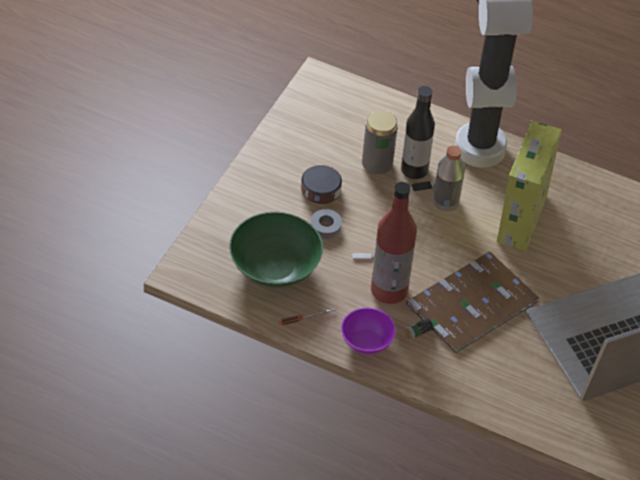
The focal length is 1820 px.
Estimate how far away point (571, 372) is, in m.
3.50
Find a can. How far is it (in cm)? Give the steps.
Pixel: (321, 184)
Endpoints: (301, 184), (341, 184)
Span in the image = 341 - 301 = 40 px
True span ~ 8.2 cm
Depth = focal length * true span / span in the image = 1820 * 8.2 / 40 = 373.1 cm
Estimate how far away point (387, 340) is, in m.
3.52
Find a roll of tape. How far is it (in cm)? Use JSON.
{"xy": [329, 218], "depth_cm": 372.0}
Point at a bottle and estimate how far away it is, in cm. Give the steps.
Pixel: (394, 249)
Endpoints: (376, 240), (414, 245)
Span in the image = sqrt((414 - 376)**2 + (245 - 240)**2) = 38 px
True span ~ 7.3 cm
Depth = focal length * true span / span in the image = 1820 * 7.3 / 38 = 349.6 cm
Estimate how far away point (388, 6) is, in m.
5.19
